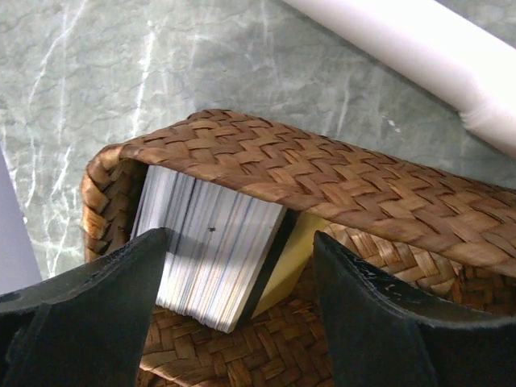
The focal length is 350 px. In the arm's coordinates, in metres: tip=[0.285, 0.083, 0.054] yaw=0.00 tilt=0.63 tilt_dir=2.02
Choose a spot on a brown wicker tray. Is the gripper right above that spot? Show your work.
Brown wicker tray: pixel (498, 230)
Where the gripper would land: (238, 236)
Gap right in the image ≈ 0.089 m
Gap up in the image ≈ 0.022 m
Image right, in the arm's axes = (cos(yaw), sin(yaw)) = (cos(0.00), sin(0.00)) = (1.000, 0.000)
Image up, in the arm's axes = (-sin(yaw), cos(yaw)) = (0.000, 1.000)
Move = gap right * image right + gap up * image up = 0.089 * (1.000, 0.000) + 0.022 * (0.000, 1.000) = (0.089, 0.022) m
Goal = tip + move = (0.285, 0.083) + (0.089, 0.022) = (0.374, 0.105) m
Distance to move = sqrt(0.089^2 + 0.022^2) = 0.092 m
Lined up (within 0.02 m)? 0.092 >= 0.02, so no
